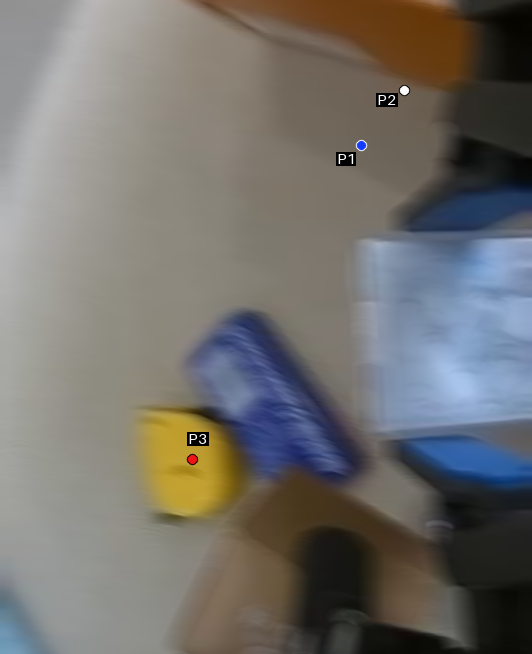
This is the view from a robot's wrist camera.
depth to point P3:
12.3 inches.
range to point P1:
11.2 inches.
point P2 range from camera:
10.6 inches.
